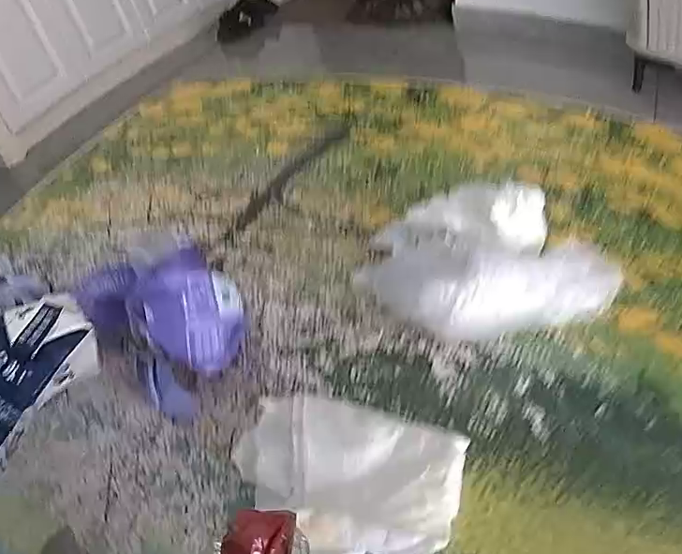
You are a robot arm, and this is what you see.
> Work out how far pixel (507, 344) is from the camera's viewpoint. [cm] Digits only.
20.9
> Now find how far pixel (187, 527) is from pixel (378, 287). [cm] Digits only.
11.5
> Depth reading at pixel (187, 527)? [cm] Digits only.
16.9
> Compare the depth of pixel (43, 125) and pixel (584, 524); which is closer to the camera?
pixel (584, 524)
